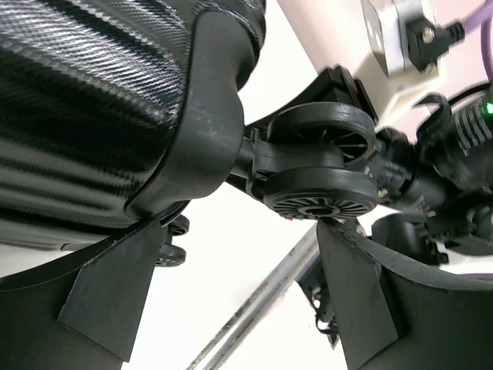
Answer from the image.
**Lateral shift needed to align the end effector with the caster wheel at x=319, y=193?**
3.6 centimeters to the right, approximately.

